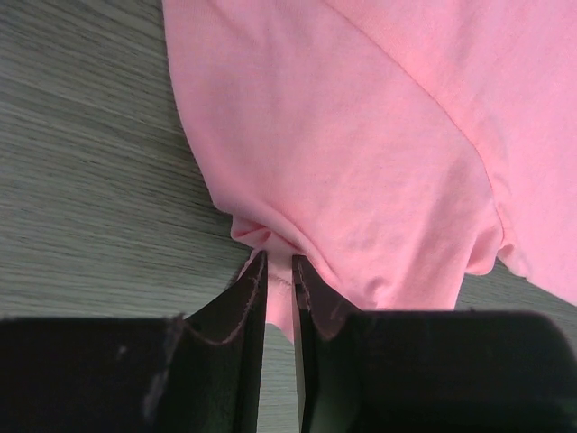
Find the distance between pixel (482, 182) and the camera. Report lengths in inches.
About 6.8in
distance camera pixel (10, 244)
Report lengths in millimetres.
About 113mm
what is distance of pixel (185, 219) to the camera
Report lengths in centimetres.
About 13.1cm
